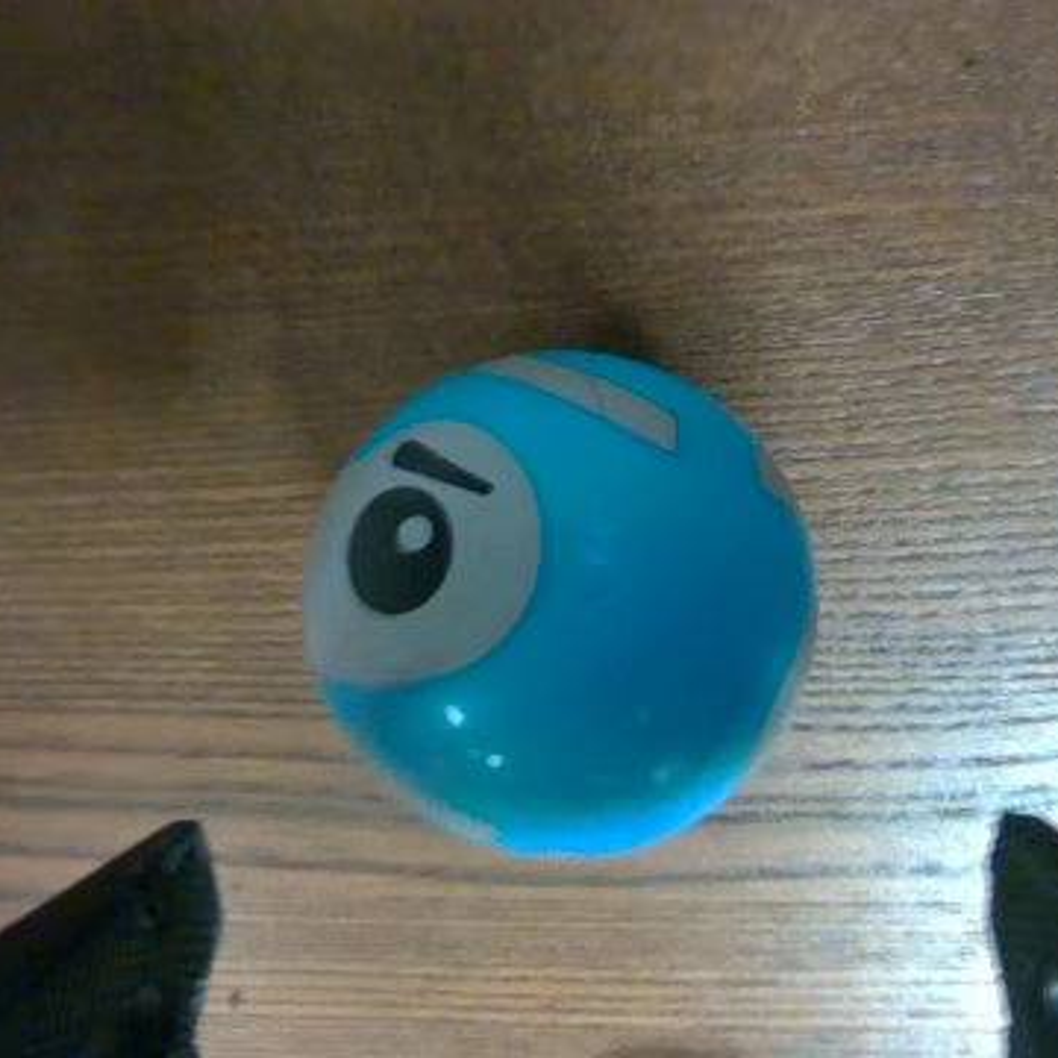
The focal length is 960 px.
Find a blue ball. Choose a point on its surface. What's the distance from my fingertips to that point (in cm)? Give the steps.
Where the fingertips would meet: pixel (574, 875), depth ≈ 9.5 cm
Blue ball: pixel (562, 568), depth ≈ 9.0 cm
Forward = object depth − fingertip depth = 9.0 − 9.5 = -0.5 cm
Right of the fingertips ≈ -0.1 cm
Down from the fingertips ≈ -3.1 cm
Straight-line distance = √(forward² + right² + down²) = √((-0.5)² + (-0.1)² + (-3.1)²) = 3.1 cm
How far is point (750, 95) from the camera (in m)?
0.131
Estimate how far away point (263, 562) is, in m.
0.154
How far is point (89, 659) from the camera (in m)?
0.161
